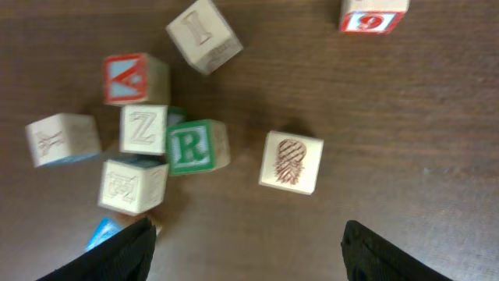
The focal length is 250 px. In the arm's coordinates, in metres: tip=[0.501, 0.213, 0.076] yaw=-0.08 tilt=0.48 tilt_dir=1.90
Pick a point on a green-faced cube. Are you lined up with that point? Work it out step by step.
Green-faced cube: at (198, 153)
Where the gripper would land: (271, 191)
Gap right in the picture ≈ -0.041 m
Gap up in the picture ≈ 0.027 m
Picture right, in the arm's axes = (cos(yaw), sin(yaw)) = (cos(-0.08), sin(-0.08)) = (0.997, -0.080)
Picture up, in the arm's axes = (-sin(yaw), cos(yaw)) = (0.080, 0.997)
Move = gap right × picture right + gap up × picture up = -0.041 × (0.997, -0.080) + 0.027 × (0.080, 0.997) = (-0.039, 0.030) m
Target = tip + move = (0.501, 0.213) + (-0.039, 0.030) = (0.462, 0.243) m
Length of the move = √((-0.039)² + 0.030²) = 0.049 m
Lined up (within 0.02 m)? 0.049 ≥ 0.02, so no
